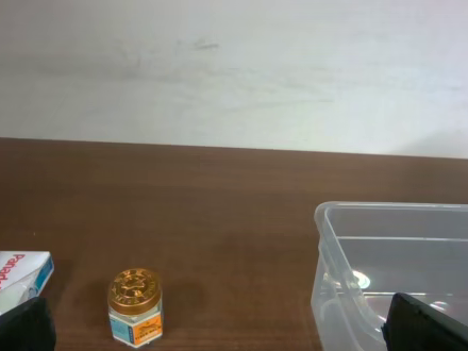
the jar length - 6.0 centimeters
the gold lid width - 3.8 centimeters
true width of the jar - 3.8 centimeters
